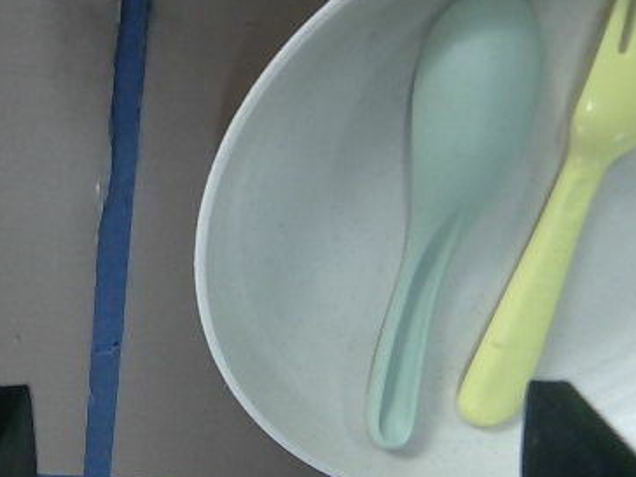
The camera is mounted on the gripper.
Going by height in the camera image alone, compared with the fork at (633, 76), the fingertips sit lower.
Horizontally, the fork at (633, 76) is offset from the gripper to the right.
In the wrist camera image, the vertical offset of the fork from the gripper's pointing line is 0.058 m up.
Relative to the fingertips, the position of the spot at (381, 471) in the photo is lower.
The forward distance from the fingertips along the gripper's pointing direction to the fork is 0.078 m.
